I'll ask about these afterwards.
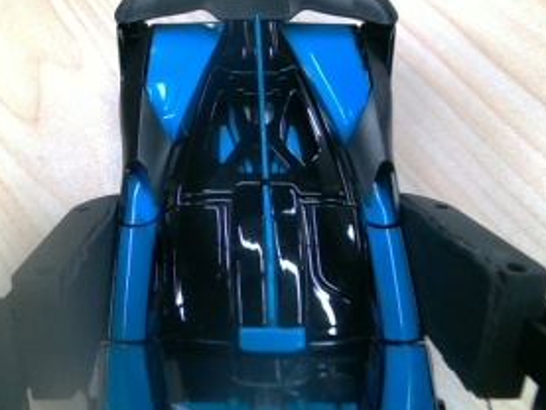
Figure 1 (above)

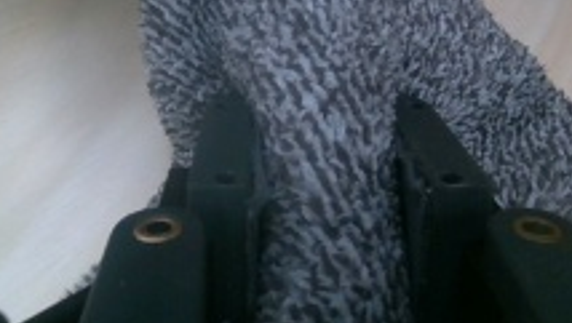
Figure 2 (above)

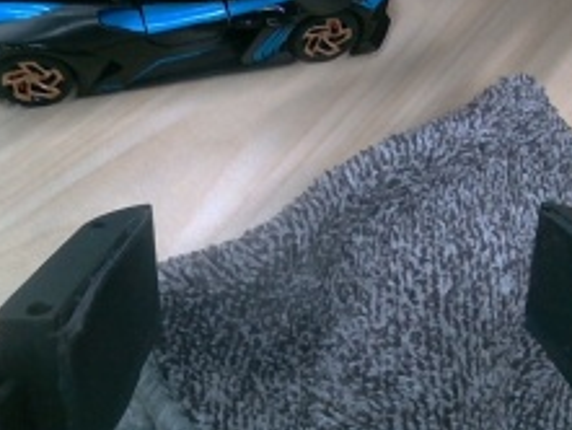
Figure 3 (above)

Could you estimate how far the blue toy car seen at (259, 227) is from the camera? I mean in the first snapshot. 0.077 metres
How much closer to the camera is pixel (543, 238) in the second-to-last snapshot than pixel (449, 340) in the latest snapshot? 0.047 metres
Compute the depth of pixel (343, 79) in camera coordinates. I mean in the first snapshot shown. 0.090 metres
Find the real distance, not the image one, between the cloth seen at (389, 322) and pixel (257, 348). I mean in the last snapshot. 0.030 metres
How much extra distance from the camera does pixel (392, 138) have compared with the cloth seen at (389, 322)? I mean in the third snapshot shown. 0.023 metres
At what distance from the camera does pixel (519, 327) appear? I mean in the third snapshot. 0.125 metres
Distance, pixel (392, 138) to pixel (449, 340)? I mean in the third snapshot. 0.053 metres
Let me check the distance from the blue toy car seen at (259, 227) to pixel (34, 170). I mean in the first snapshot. 0.079 metres
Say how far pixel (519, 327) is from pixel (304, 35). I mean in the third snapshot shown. 0.107 metres
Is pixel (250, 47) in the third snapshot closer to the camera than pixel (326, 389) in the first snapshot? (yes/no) no
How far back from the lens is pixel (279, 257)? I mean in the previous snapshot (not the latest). 0.076 metres
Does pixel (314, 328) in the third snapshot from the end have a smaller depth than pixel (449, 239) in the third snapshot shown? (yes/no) yes
